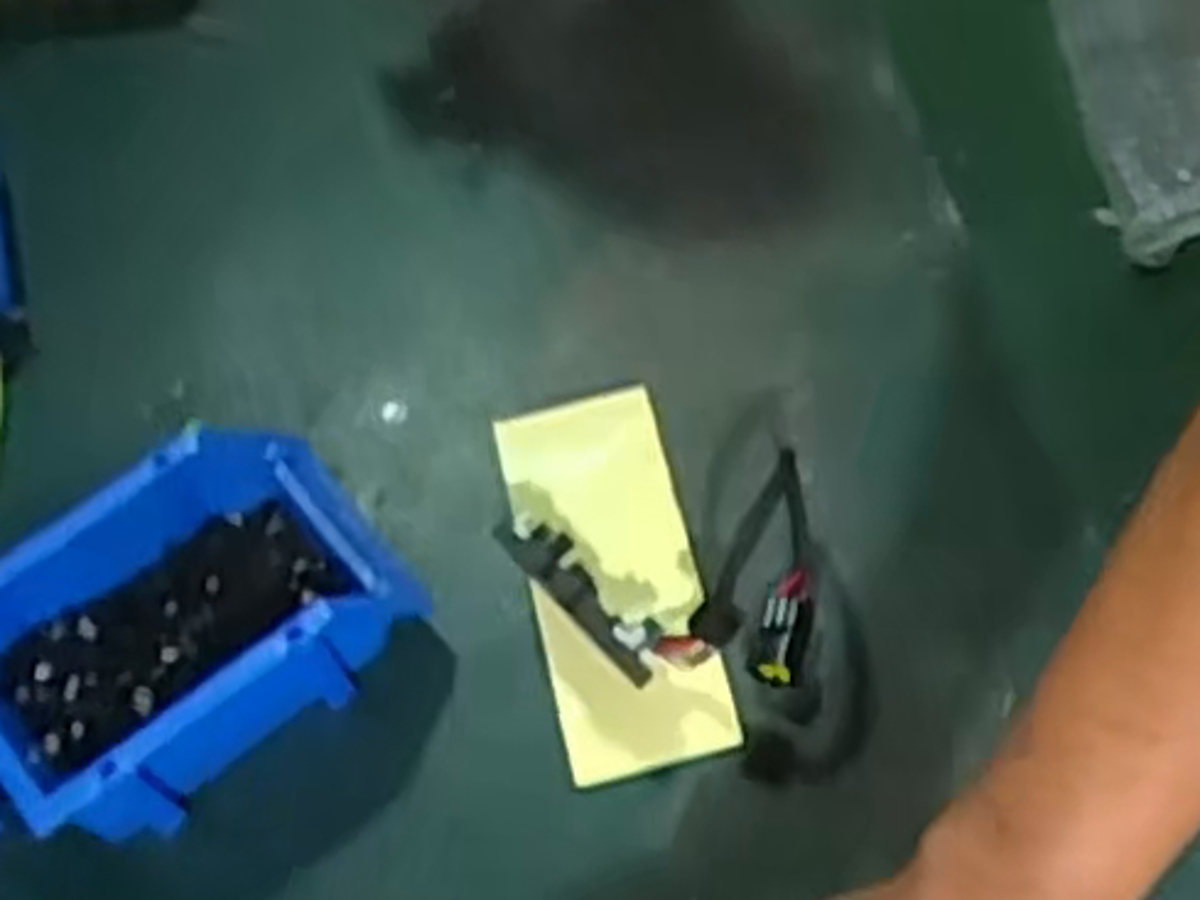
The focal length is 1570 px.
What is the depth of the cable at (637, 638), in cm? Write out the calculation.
Opposite edges: (496, 539), (811, 539)
Real size ≈ 13.6 cm
Size in pixels = 811 − 496 = 315 px
Distance from the camera = focal length × real size ÷ size in pixels = 1570 × 13.6 ÷ 315 = 67.8 cm
